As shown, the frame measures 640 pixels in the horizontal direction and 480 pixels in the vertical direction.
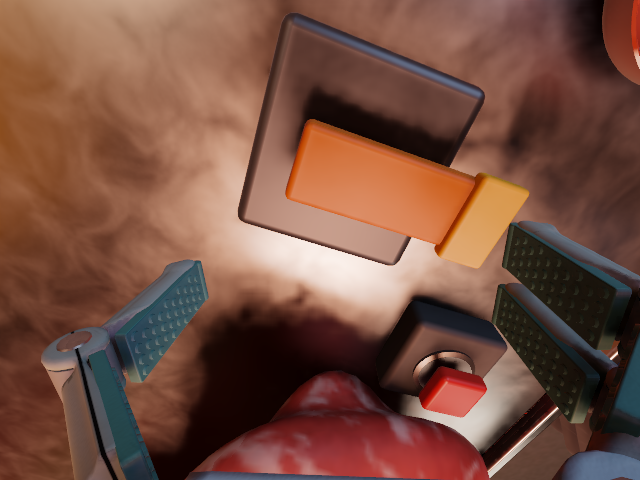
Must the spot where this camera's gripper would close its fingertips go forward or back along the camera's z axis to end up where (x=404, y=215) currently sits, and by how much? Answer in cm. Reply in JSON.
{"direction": "forward", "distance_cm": 5.5}

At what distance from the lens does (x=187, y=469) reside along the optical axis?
1.737ft

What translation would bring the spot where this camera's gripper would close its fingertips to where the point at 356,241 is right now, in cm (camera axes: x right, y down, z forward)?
(1.7, -1.4, 11.2)

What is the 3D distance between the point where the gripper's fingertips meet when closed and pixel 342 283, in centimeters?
22.5

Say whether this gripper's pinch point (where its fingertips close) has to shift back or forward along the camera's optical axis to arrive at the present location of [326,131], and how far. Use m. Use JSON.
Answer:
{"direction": "forward", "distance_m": 0.032}

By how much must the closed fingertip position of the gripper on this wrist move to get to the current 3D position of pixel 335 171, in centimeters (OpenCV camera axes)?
(-0.3, -5.2, 4.2)

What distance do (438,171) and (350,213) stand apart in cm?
5.3

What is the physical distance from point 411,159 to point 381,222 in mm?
39

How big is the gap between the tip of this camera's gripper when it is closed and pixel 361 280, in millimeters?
225

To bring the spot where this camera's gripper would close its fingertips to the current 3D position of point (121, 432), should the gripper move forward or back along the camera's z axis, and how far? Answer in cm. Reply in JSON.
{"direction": "back", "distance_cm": 7.0}

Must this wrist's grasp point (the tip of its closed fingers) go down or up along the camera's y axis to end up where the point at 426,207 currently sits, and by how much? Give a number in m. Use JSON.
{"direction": "up", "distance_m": 0.034}

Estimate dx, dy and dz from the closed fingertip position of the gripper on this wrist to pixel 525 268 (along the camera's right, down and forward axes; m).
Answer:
(0.059, -0.005, -0.022)

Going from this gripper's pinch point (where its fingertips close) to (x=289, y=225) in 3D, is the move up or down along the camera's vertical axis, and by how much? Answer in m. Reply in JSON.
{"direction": "up", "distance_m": 0.026}

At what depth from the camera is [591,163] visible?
0.944ft

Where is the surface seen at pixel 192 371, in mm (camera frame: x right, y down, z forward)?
(-170, 175, 418)

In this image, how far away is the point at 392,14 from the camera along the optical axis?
23.6 centimetres

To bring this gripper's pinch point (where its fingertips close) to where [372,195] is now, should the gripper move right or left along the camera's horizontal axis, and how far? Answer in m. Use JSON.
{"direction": "right", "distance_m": 0.019}

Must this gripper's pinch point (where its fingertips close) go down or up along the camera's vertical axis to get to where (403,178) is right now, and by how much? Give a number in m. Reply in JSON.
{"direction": "up", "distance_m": 0.049}

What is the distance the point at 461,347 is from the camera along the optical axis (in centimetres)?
33.4

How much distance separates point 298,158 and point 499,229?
0.405 feet
